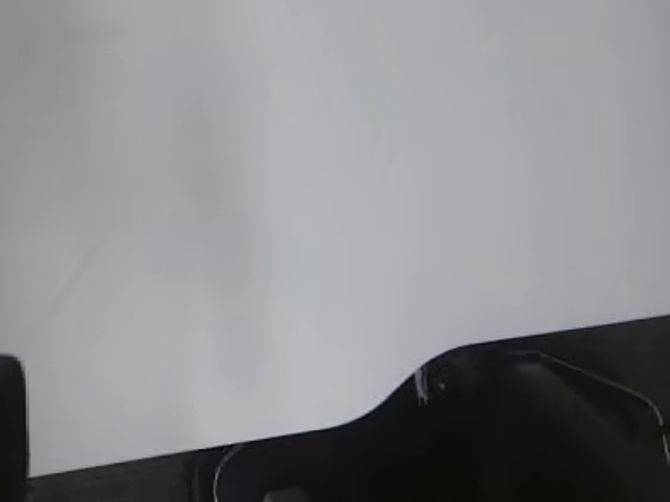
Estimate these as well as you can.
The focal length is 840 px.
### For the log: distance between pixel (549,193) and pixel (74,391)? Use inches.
8.5

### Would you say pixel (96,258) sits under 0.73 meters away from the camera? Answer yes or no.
Yes.

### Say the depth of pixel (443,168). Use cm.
36.3

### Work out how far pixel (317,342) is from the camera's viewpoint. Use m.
0.352

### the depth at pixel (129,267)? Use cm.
33.8

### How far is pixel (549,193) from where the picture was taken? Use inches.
14.6

